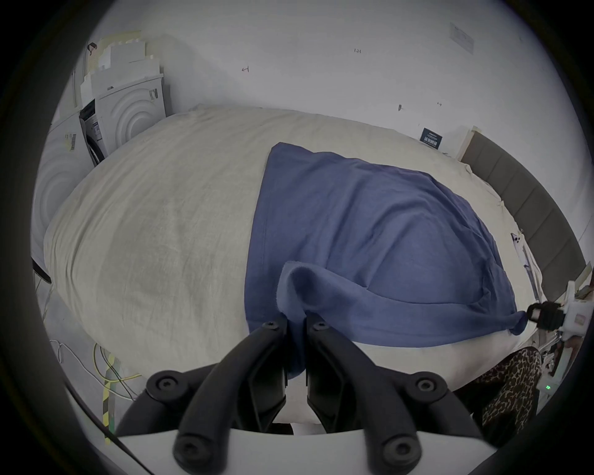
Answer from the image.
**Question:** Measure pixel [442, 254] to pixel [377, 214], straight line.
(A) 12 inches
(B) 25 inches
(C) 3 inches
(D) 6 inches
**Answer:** (D) 6 inches

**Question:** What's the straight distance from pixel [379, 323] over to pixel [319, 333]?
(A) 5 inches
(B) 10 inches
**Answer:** (A) 5 inches

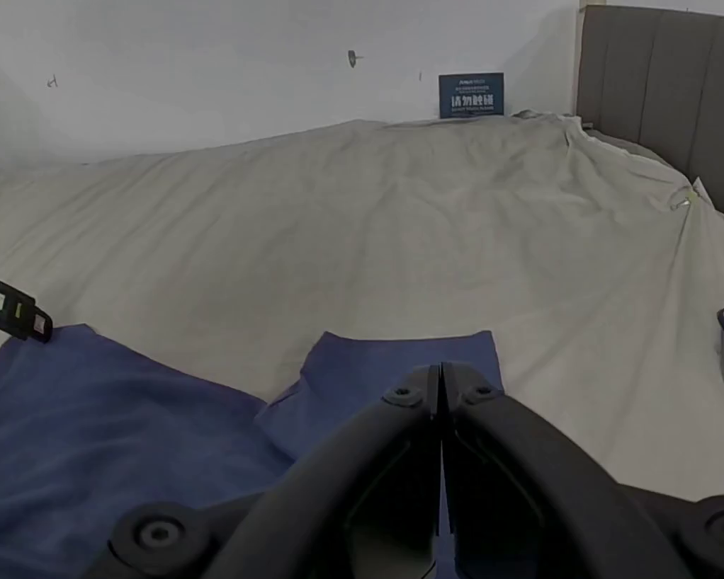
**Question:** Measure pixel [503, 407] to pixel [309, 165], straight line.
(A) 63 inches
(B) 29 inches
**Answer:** (B) 29 inches

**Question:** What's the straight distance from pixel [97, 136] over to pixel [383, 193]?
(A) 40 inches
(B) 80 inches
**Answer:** (A) 40 inches

